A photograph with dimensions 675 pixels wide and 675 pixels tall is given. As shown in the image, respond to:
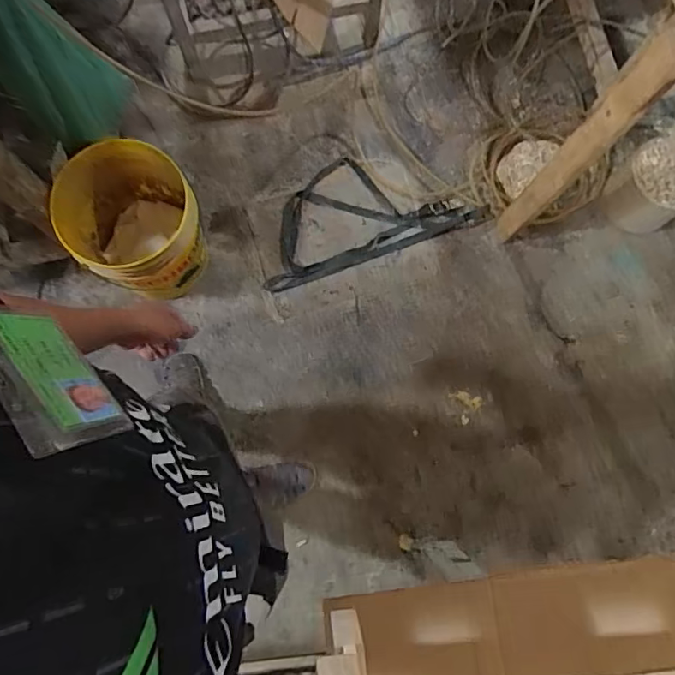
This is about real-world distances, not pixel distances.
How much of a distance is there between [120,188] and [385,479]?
3.522 ft

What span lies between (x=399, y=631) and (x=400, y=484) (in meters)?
0.766

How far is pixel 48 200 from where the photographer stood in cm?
126.4

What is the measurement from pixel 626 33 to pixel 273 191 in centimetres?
124.9

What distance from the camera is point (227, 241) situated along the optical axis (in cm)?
160.5

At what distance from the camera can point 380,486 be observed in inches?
58.75

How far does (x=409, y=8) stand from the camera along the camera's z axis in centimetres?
184.3

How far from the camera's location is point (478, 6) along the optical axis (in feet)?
5.452

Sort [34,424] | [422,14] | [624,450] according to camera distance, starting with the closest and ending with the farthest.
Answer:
[34,424]
[624,450]
[422,14]

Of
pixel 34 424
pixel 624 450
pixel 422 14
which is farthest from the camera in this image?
pixel 422 14

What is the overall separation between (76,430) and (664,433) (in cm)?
163.2

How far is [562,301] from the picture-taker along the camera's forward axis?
1619 mm

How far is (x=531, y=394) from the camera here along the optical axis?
5.030ft

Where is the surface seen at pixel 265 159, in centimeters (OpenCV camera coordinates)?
(-22.7, -56.4, 166.9)

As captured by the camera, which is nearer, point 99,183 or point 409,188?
point 99,183

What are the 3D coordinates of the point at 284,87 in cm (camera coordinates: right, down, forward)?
(-17.1, -81.1, 171.0)

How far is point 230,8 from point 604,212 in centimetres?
128.9

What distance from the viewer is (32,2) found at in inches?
37.21

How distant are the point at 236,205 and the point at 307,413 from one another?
674 mm

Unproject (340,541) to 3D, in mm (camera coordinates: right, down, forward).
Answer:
(8, 562, 1449)

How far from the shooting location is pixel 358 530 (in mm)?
1459

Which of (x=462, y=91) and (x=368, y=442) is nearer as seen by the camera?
(x=368, y=442)
